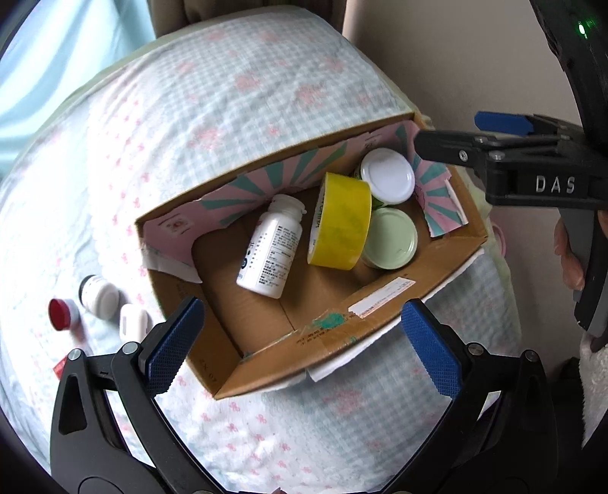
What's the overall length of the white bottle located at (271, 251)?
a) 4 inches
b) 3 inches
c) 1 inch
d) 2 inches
a)
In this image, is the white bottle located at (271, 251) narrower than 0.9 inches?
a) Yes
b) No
b)
